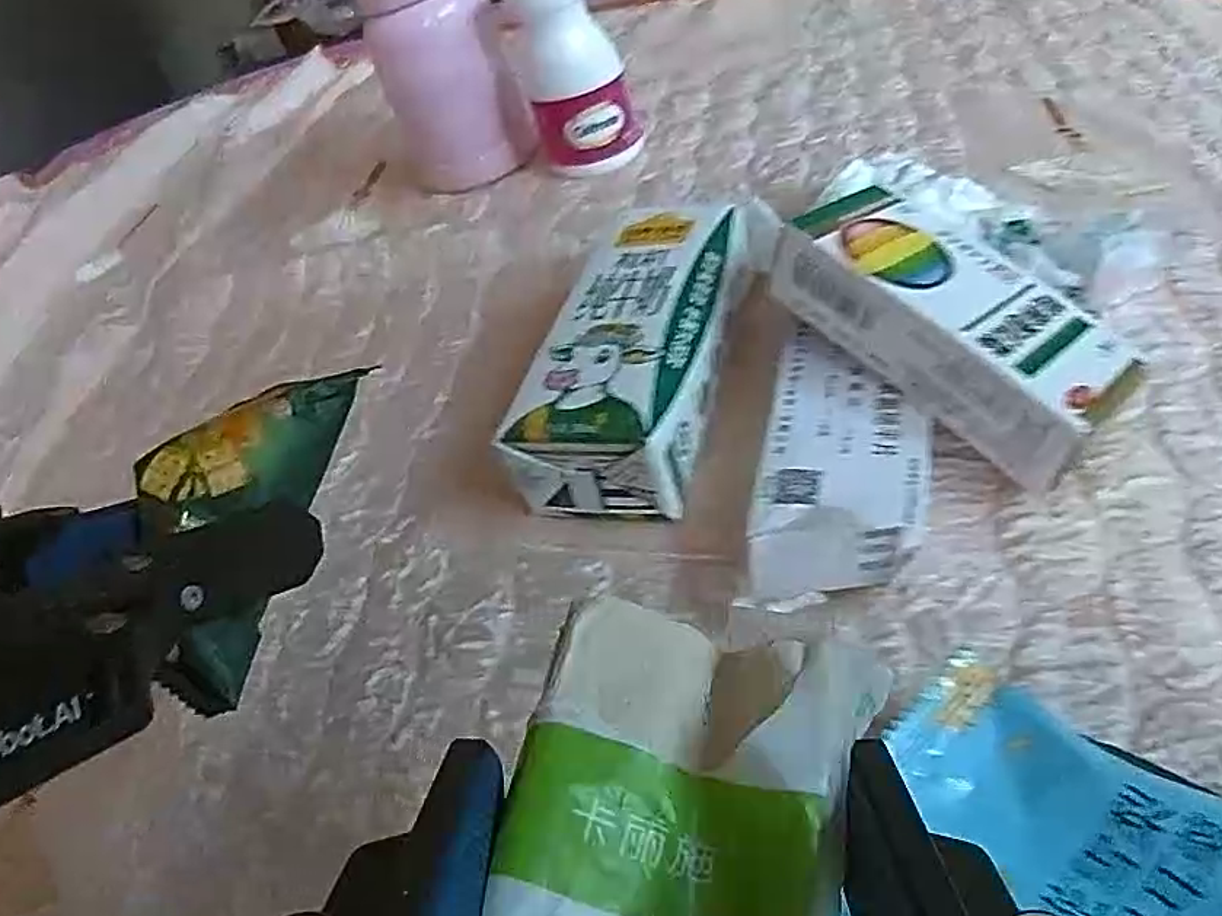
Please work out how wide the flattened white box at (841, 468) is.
~4.5 centimeters
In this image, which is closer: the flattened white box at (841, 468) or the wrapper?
the wrapper
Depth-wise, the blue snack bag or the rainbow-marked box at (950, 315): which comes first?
the blue snack bag
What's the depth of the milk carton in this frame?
~24.9 centimeters
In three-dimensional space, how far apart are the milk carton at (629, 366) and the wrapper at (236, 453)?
~11.3 centimeters
